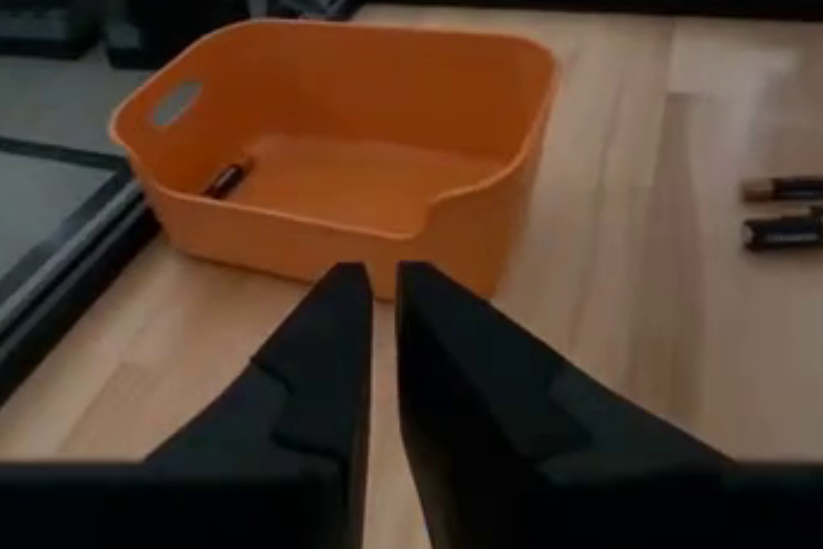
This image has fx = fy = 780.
- If I poke the black-and-copper battery near column 804, row 229 on its left side, will it slide toward the centre of the photo?
[A] no [B] yes
- [A]
- Suppose you stand behind the camera facing the same way. Which shoulder, right or left, is the black-and-copper battery near column 804, row 229 closer to?
[A] right [B] left
- [A]
